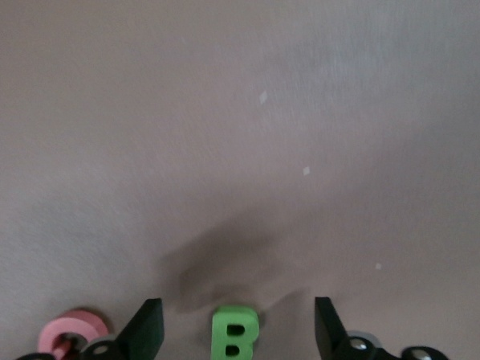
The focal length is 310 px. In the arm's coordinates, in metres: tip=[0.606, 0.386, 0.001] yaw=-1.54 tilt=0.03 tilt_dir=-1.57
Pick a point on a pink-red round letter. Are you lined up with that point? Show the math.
Pink-red round letter: at (74, 329)
Where the gripper would land: (238, 307)
Offset right in the picture ≈ -0.083 m
Offset up in the picture ≈ -0.007 m
Picture right, in the arm's axes = (cos(yaw), sin(yaw)) = (cos(-1.54), sin(-1.54)) = (0.031, -1.000)
Picture up, in the arm's axes = (-sin(yaw), cos(yaw)) = (1.000, 0.031)
Move = offset right × picture right + offset up × picture up = -0.083 × (0.031, -1.000) + (-0.007) × (1.000, 0.031) = (-0.010, 0.083) m
Target = tip + move = (0.606, 0.386) + (-0.010, 0.083) = (0.596, 0.469) m
Distance to move = √((-0.010)² + 0.083²) = 0.084 m
Lined up (within 0.02 m)? 0.084 ≥ 0.02, so no
